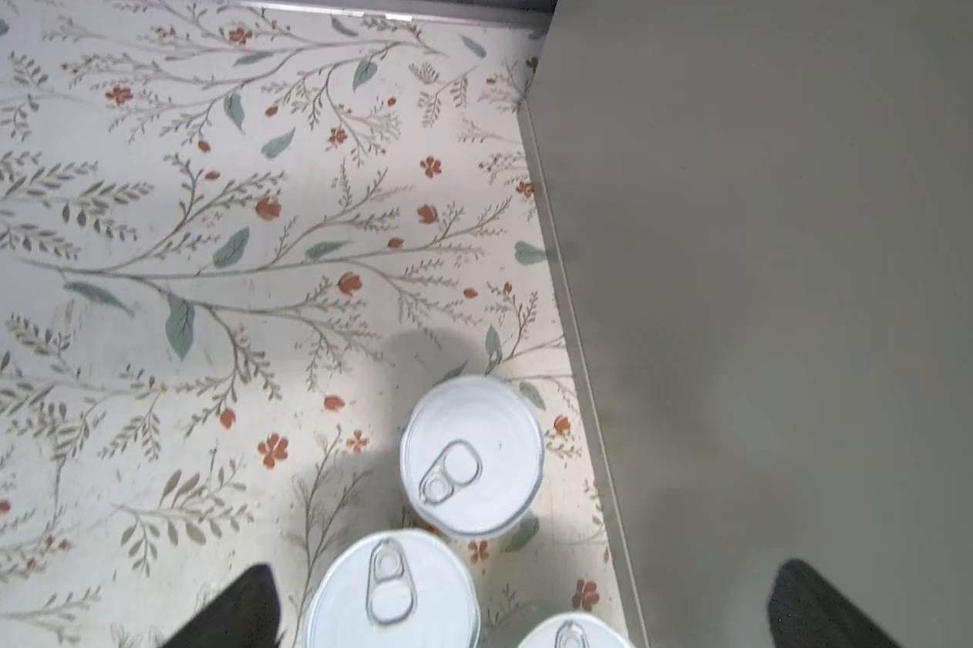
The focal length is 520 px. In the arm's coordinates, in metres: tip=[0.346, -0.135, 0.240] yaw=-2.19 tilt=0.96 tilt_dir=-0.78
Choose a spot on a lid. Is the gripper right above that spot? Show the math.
Lid: at (393, 611)
Spot straight below the gripper: (437, 588)
Error right in the picture ≈ -0.019 m
Error up in the picture ≈ -0.008 m
Picture right, in the arm's axes = (cos(yaw), sin(yaw)) = (cos(-2.19), sin(-2.19)) = (-0.580, -0.814)
Picture up, in the arm's axes = (-sin(yaw), cos(yaw)) = (0.814, -0.580)
Move = error right × picture right + error up × picture up = -0.019 × (-0.580, -0.814) + (-0.008) × (0.814, -0.580) = (0.005, 0.020) m
Goal = tip + move = (0.346, -0.135) + (0.005, 0.020) = (0.351, -0.115) m
Distance to move = √(0.005² + 0.020²) = 0.021 m
Lined up (within 0.02 m)? 0.021 ≥ 0.02, so no
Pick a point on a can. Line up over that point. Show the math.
Can: at (475, 438)
Spot straight below the gripper: (437, 588)
Error right in the picture ≈ 0.015 m
Error up in the picture ≈ 0.063 m
Picture right, in the arm's axes = (cos(yaw), sin(yaw)) = (cos(-2.19), sin(-2.19)) = (-0.580, -0.814)
Picture up, in the arm's axes = (-sin(yaw), cos(yaw)) = (0.814, -0.580)
Move = error right × picture right + error up × picture up = 0.015 × (-0.580, -0.814) + 0.063 × (0.814, -0.580) = (0.043, -0.049) m
Goal = tip + move = (0.346, -0.135) + (0.043, -0.049) = (0.389, -0.184) m
Distance to move = √(0.043² + (-0.049)²) = 0.065 m
Already lined up (within 0.02 m)? 0.065 ≥ 0.02, so no
